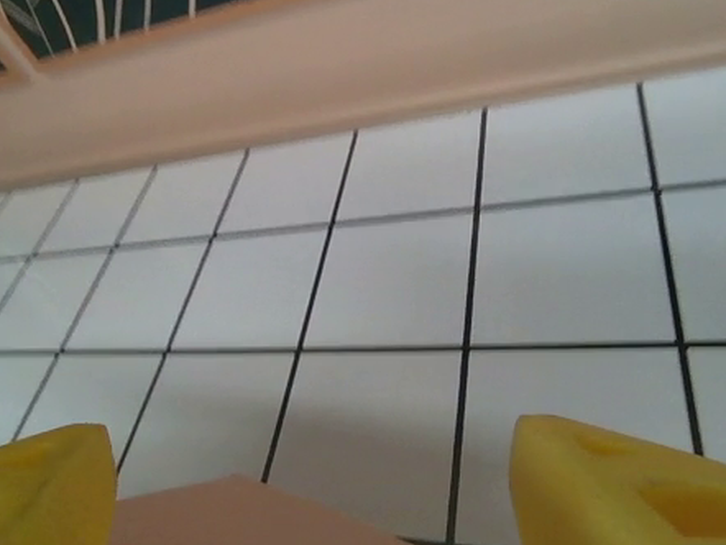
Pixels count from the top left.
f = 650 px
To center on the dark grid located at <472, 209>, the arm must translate right.
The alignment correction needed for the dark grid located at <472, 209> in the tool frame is 4.3 inches right and 4.2 inches down.
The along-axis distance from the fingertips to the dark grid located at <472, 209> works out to 11.8 inches.
